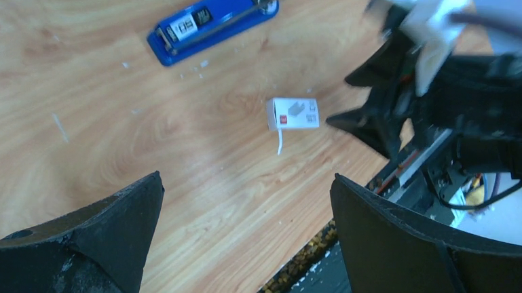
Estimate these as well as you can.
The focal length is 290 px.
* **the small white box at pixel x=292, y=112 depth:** 29.9 centimeters
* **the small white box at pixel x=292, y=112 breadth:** 3.3 centimeters
